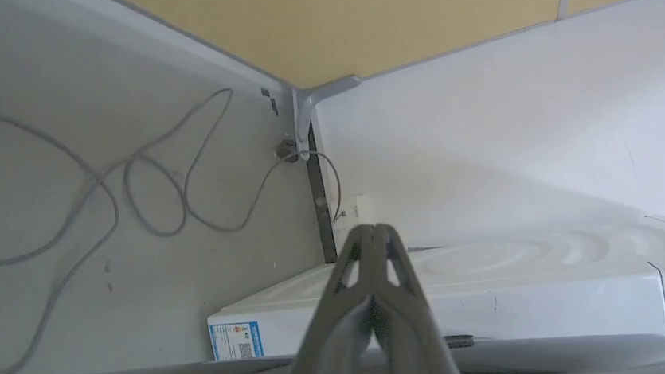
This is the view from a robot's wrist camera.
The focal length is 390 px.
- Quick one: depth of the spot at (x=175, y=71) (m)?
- 0.861m.
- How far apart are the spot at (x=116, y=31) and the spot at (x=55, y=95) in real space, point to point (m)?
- 0.188m.
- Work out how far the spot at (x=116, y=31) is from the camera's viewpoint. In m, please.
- 0.757m.
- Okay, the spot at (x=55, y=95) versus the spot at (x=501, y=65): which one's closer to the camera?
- The spot at (x=55, y=95).
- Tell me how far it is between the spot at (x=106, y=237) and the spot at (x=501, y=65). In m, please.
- 0.990m.
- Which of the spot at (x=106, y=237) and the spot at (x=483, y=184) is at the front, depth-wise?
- The spot at (x=106, y=237).
